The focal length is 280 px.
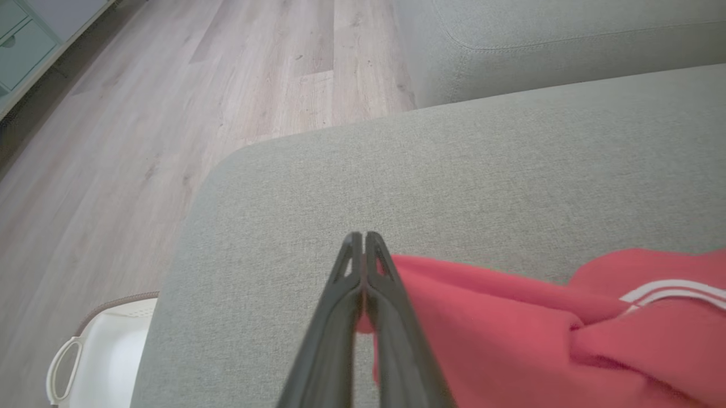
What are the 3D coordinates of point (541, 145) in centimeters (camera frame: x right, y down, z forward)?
(18.0, -7.0, 27.3)

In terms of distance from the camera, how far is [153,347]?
0.844ft

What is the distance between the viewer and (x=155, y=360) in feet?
0.82

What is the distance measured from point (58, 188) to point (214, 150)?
68.4 centimetres

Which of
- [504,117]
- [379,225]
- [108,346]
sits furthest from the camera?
[108,346]

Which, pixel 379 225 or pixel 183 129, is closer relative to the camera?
pixel 379 225

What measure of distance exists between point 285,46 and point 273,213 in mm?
1271

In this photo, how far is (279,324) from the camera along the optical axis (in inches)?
9.18

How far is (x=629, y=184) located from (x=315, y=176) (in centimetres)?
29.8

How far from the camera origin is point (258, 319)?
0.786 ft

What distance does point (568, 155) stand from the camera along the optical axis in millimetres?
260

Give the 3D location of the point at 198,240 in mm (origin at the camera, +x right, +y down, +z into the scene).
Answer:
(-184, 28, 308)

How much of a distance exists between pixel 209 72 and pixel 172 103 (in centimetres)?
23.3

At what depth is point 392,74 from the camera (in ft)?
3.34

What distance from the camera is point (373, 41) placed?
45.62 inches

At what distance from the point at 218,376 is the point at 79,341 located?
19.56 inches

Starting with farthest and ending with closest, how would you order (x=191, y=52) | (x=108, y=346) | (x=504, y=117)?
(x=191, y=52), (x=108, y=346), (x=504, y=117)

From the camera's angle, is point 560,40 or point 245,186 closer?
point 245,186

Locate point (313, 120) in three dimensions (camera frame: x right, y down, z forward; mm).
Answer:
(-171, -332, 959)

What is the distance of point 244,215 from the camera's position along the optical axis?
0.31m

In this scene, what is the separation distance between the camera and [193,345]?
0.797ft

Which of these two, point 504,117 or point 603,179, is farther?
point 504,117

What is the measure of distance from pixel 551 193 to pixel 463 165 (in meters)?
0.08
